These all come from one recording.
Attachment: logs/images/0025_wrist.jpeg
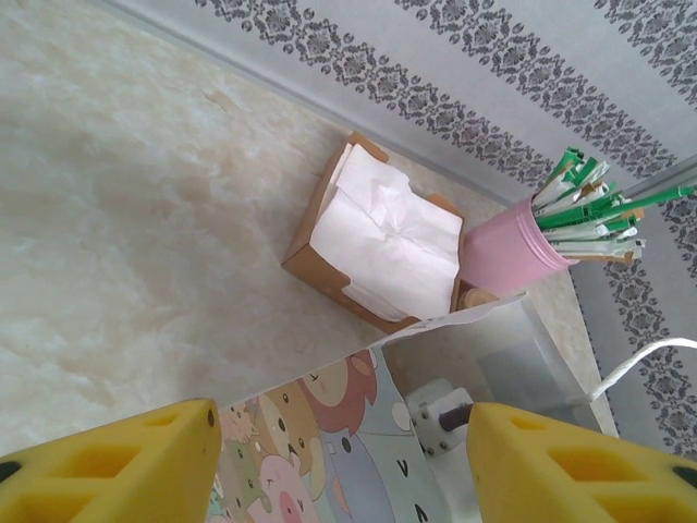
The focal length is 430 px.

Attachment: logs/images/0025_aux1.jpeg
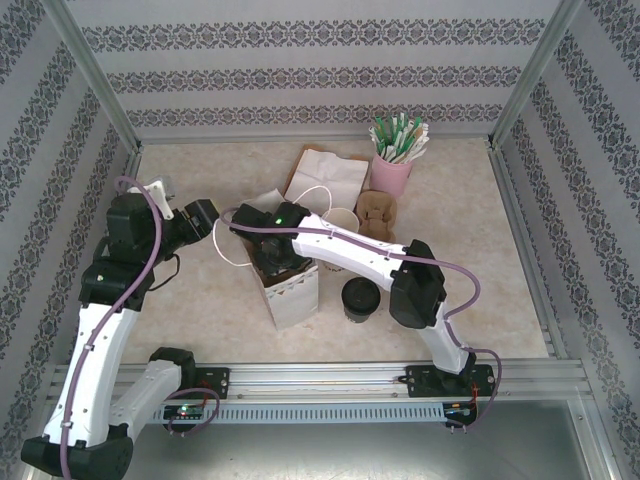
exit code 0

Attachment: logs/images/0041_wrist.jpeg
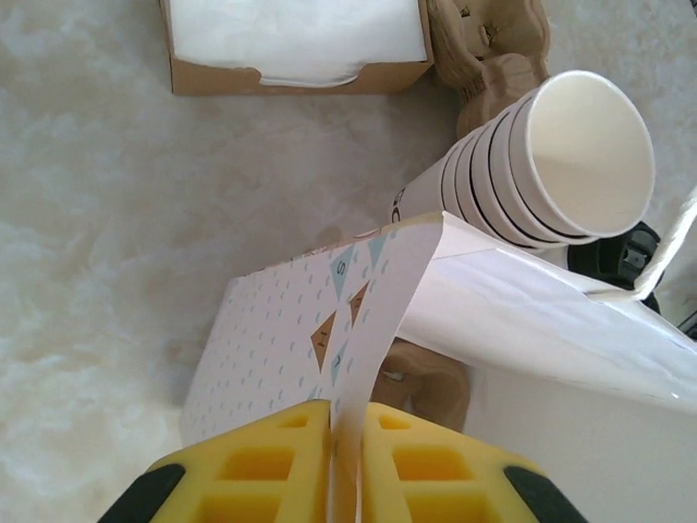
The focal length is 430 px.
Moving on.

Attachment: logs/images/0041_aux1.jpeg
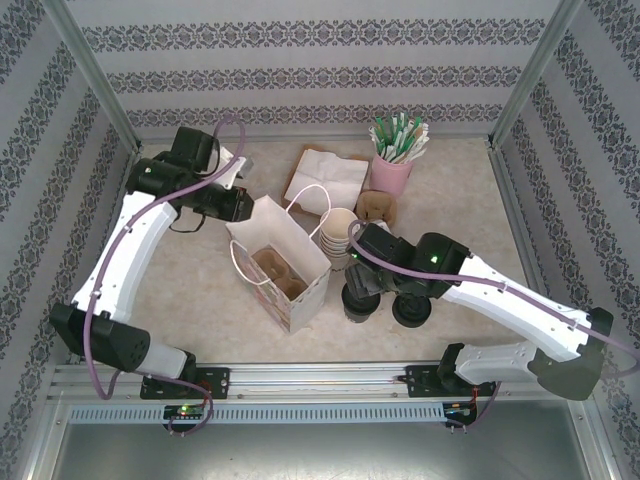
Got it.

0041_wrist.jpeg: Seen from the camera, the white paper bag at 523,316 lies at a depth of 16.1 centimeters.
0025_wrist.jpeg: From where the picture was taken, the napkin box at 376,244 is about 51.1 centimeters away.
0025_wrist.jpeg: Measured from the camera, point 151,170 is 43.2 centimeters away.
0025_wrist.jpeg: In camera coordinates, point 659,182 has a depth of 81.2 centimeters.
